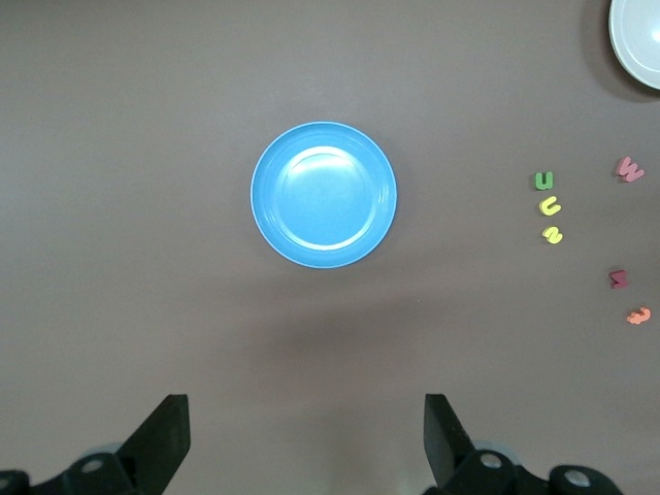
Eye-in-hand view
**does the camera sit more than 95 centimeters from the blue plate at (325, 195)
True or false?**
False

